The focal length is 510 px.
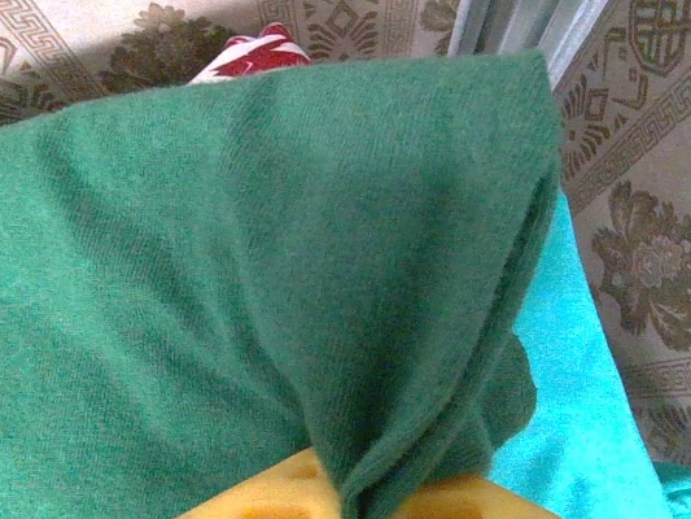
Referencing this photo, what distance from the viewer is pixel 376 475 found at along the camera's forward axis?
0.068 meters

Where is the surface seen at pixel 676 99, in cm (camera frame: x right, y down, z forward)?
(10.5, -5.1, 16.0)

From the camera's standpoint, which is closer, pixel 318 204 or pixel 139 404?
pixel 318 204

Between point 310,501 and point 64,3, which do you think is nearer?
point 310,501

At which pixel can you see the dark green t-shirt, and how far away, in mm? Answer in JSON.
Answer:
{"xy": [192, 279], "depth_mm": 108}

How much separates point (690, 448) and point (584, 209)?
107mm

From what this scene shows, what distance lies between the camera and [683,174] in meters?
0.163

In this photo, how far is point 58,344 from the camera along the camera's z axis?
0.118 m

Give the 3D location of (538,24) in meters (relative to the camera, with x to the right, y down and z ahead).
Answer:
(0.076, -0.093, 0.201)

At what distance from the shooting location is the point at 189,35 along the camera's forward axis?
20.3 cm

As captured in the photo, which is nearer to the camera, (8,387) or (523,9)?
(8,387)

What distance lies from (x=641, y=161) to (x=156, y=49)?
0.190 metres

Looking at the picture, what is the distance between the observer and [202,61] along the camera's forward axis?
217 mm

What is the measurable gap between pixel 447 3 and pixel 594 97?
74 mm

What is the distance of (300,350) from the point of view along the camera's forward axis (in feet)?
0.278

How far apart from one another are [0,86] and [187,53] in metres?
0.073

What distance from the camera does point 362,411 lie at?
3.19 inches

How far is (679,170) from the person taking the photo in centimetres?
16.4
